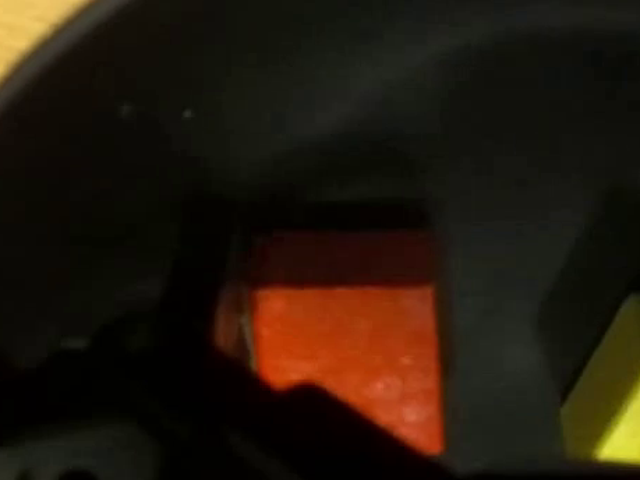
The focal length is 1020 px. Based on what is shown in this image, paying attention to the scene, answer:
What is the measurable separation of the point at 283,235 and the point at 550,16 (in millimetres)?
52

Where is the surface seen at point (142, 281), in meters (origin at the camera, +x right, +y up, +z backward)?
(-0.027, -0.006, -0.155)

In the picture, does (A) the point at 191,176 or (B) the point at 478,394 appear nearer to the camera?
(A) the point at 191,176

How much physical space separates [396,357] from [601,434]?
0.036 metres

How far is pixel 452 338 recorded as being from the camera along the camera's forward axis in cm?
17.3

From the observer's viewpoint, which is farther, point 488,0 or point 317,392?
point 488,0

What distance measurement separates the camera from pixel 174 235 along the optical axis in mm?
156

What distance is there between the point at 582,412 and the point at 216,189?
7.0cm

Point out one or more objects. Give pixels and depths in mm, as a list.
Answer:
- red block [367,342]: 151 mm

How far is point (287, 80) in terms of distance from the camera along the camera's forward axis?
14.6 centimetres

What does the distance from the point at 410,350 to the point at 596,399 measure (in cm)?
3.6

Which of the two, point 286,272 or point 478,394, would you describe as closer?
point 286,272

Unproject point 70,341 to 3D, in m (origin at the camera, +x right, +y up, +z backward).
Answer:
(-0.036, -0.014, -0.150)

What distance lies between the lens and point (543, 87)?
150mm

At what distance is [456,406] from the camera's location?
0.181 metres

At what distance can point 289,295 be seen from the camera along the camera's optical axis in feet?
0.489

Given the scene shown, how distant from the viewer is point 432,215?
0.533ft

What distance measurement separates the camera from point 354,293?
0.488 feet
